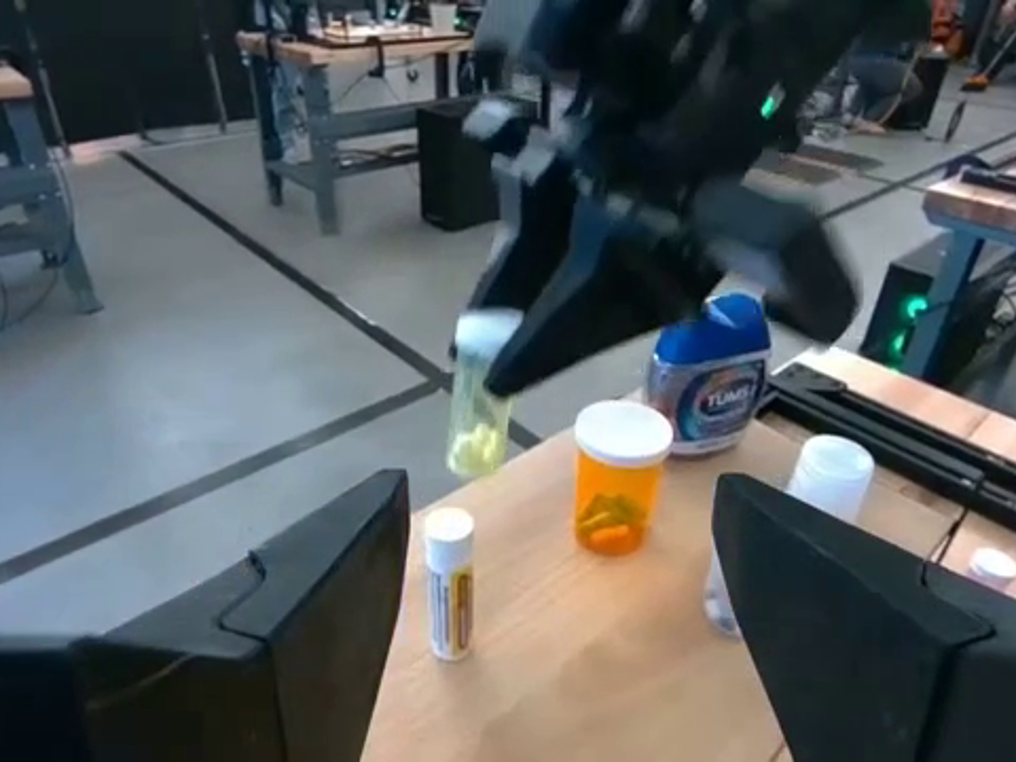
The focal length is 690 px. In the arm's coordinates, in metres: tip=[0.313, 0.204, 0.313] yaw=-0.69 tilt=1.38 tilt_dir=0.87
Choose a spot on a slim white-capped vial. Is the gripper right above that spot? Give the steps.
Slim white-capped vial: pixel (447, 583)
Going straight down, the gripper lands: below the picture
Error right in the picture ≈ -0.032 m
Error up in the picture ≈ 0.103 m
Picture right, in the arm's axes = (cos(yaw), sin(yaw)) = (cos(-0.69), sin(-0.69)) = (0.771, -0.637)
Picture up, in the arm's axes = (-sin(yaw), cos(yaw)) = (0.637, 0.771)
Move = error right * picture right + error up * picture up = -0.032 * (0.771, -0.637) + 0.103 * (0.637, 0.771) = (0.041, 0.100) m
Goal = tip + move = (0.313, 0.204) + (0.041, 0.100) = (0.354, 0.304) m
Distance to move = sqrt(0.041^2 + 0.100^2) = 0.108 m
Lined up (within 0.02 m)? 0.108 >= 0.02, so no
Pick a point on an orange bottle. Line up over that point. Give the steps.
Orange bottle: pixel (617, 477)
Going straight down, the gripper lands: below the picture
Error right in the picture ≈ 0.041 m
Error up in the picture ≈ 0.169 m
Picture right, in the arm's axes = (cos(yaw), sin(yaw)) = (cos(-0.69), sin(-0.69)) = (0.771, -0.637)
Picture up, in the arm's axes = (-sin(yaw), cos(yaw)) = (0.637, 0.771)
Move = error right * picture right + error up * picture up = 0.041 * (0.771, -0.637) + 0.169 * (0.637, 0.771) = (0.139, 0.104) m
Goal = tip + move = (0.313, 0.204) + (0.139, 0.104) = (0.452, 0.308) m
Distance to move = sqrt(0.139^2 + 0.104^2) = 0.174 m
Already lined up (within 0.02 m)? 0.174 >= 0.02, so no
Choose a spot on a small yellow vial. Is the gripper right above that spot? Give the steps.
Small yellow vial: pixel (479, 407)
Going straight down, the gripper lands: below the picture
Error right in the picture ≈ -0.021 m
Error up in the picture ≈ 0.131 m
Picture right, in the arm's axes = (cos(yaw), sin(yaw)) = (cos(-0.69), sin(-0.69)) = (0.771, -0.637)
Picture up, in the arm's axes = (-sin(yaw), cos(yaw)) = (0.637, 0.771)
Move = error right * picture right + error up * picture up = -0.021 * (0.771, -0.637) + 0.131 * (0.637, 0.771) = (0.067, 0.114) m
Goal = tip + move = (0.313, 0.204) + (0.067, 0.114) = (0.380, 0.318) m
Distance to move = sqrt(0.067^2 + 0.114^2) = 0.132 m
Lined up (within 0.02 m)? 0.132 >= 0.02, so no
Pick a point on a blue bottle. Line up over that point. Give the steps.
Blue bottle: pixel (712, 382)
Going straight down, the gripper lands: below the picture
Error right in the picture ≈ 0.102 m
Error up in the picture ≈ 0.241 m
Picture right, in the arm's axes = (cos(yaw), sin(yaw)) = (cos(-0.69), sin(-0.69)) = (0.771, -0.637)
Picture up, in the arm's axes = (-sin(yaw), cos(yaw)) = (0.637, 0.771)
Move = error right * picture right + error up * picture up = 0.102 * (0.771, -0.637) + 0.241 * (0.637, 0.771) = (0.232, 0.121) m
Goal = tip + move = (0.313, 0.204) + (0.232, 0.121) = (0.545, 0.325) m
Distance to move = sqrt(0.232^2 + 0.121^2) = 0.262 m
Already lined up (within 0.02 m)? 0.262 >= 0.02, so no
